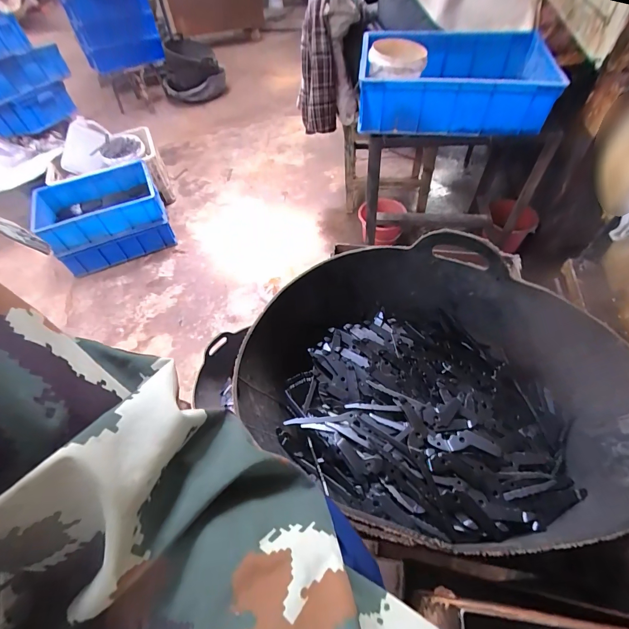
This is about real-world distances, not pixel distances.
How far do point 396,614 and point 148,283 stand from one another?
1.82 metres

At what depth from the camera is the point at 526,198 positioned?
114.4 centimetres

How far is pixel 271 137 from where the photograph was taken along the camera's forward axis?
8.440 ft

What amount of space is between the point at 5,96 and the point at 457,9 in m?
2.29

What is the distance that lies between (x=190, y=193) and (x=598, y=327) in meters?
2.37

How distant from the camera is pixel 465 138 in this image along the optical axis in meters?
1.01

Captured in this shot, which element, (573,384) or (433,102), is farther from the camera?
(433,102)

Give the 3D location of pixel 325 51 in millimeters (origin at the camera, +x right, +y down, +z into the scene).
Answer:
(38, -894, 1187)

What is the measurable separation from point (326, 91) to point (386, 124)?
1.412 ft

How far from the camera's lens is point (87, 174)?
6.403ft

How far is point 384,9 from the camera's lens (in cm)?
112.9

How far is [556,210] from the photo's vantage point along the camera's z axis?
4.463ft

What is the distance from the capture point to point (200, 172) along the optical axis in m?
2.30

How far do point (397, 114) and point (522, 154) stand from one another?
31.44 inches

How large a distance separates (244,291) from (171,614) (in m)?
1.49

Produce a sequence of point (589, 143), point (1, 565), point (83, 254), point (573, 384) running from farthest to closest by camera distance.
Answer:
point (83, 254) > point (589, 143) > point (573, 384) > point (1, 565)

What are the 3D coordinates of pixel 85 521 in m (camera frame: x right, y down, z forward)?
(-0.103, 0.093, 0.156)

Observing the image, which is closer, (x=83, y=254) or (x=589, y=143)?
(x=589, y=143)

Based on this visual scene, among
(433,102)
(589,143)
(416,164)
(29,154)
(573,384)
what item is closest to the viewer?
(573,384)

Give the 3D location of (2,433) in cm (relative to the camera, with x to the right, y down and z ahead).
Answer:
(-12.2, 4.6, 13.7)

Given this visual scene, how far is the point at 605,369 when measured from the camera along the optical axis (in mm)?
405

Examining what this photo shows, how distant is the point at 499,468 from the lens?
1.280 ft

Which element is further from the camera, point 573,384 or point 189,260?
point 189,260
